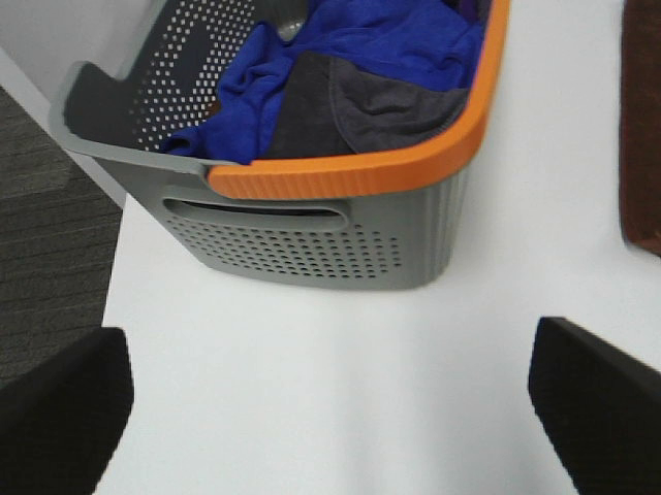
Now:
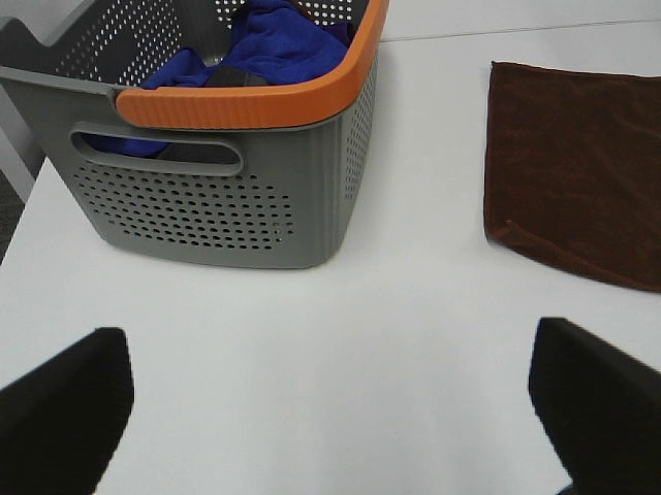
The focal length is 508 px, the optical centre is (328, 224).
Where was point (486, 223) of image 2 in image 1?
[625, 224]
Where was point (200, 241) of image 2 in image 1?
[301, 272]
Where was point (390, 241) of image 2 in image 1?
[506, 251]
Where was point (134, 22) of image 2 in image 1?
[205, 12]
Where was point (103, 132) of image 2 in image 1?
[197, 199]
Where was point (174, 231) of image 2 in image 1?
[273, 264]
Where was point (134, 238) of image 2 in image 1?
[233, 267]
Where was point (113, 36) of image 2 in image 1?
[185, 38]
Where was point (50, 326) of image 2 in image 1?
[165, 357]
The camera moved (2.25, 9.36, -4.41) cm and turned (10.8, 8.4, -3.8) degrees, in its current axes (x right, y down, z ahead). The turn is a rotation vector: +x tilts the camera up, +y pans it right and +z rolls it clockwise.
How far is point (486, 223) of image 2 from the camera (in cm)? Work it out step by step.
In image 1: (625, 224)
Lens distortion: small
Corrected for the turn = (625, 224) rotated by (-10.8, -8.4, 3.8) degrees = (533, 334)
Shift in y = 334 − 223 = 111 px
Pixels from centre = 334 − 224 = 110 px
Depth = (focal length × move down − pixels from centre × move ahead) / shift = (508 × 9.36 − 110 × (-4.41)) / 111 = (4754.88 − (-485.1)) / 111 = 5239.98 / 111 = 47.2 cm
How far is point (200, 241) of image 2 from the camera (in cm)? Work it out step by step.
In image 1: (301, 272)
Lens distortion: small
Corrected for the turn = (301, 272) rotated by (-10.8, -8.4, 3.8) degrees = (216, 369)
Shift in y = 369 − 241 = 128 px
Pixels from centre = 369 − 224 = 145 px
Depth = (focal length × move down − pixels from centre × move ahead) / shift = (508 × 9.36 − 145 × (-4.41)) / 128 = (4754.88 − (-639.45)) / 128 = 5394.33 / 128 = 42.1 cm
